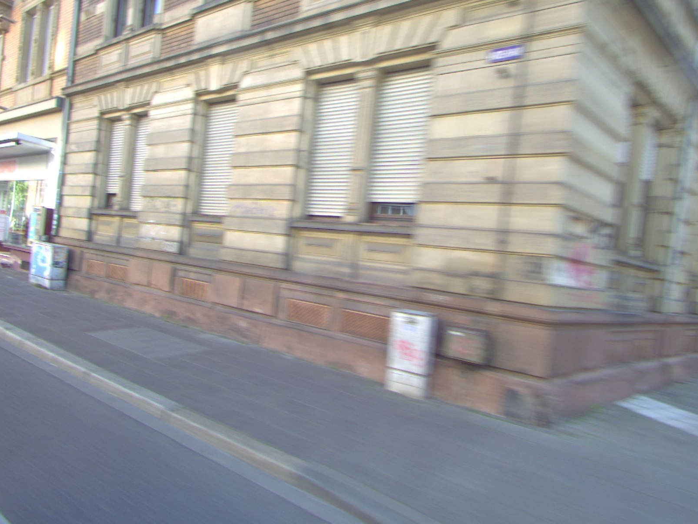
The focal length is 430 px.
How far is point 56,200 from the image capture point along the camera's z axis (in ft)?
36.6

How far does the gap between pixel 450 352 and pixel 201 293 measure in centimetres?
489

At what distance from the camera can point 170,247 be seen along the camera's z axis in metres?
8.33

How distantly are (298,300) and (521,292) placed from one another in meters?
3.16

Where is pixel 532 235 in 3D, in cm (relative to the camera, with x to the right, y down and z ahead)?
(196, -27, 456)

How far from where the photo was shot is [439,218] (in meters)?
5.24

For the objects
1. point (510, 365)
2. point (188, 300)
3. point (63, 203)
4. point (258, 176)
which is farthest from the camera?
point (63, 203)

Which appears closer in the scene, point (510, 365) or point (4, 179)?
point (510, 365)

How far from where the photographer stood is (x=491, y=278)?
484cm

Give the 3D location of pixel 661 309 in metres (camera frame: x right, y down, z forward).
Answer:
(5.02, 0.74, 6.80)

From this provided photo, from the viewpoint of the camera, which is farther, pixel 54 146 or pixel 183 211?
pixel 54 146

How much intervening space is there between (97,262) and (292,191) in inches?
234

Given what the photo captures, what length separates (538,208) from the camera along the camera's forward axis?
15.1 feet

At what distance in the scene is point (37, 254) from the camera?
34.7 feet

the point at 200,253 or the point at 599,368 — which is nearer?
the point at 599,368

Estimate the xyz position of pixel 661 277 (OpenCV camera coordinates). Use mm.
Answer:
(5021, 237, 6815)

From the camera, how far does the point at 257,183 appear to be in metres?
7.11

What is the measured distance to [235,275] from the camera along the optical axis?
23.5 feet

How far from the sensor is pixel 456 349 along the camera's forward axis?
4702mm

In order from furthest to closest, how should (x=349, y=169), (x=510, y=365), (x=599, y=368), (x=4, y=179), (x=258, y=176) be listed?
(x=4, y=179), (x=258, y=176), (x=349, y=169), (x=599, y=368), (x=510, y=365)

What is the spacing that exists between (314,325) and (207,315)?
7.33 feet

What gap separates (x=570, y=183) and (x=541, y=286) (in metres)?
1.12

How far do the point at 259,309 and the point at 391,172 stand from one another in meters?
2.88
